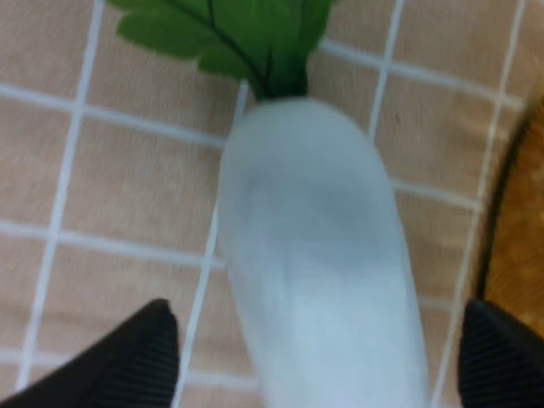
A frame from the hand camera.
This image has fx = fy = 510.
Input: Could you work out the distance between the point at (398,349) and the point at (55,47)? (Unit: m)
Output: 0.139 meters
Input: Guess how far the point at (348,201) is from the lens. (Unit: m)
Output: 0.132 meters
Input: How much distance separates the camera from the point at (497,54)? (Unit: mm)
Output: 193 millimeters
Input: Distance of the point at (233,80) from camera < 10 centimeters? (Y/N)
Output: N
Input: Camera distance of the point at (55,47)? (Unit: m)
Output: 0.166 meters
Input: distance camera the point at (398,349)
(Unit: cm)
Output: 14.4 centimeters
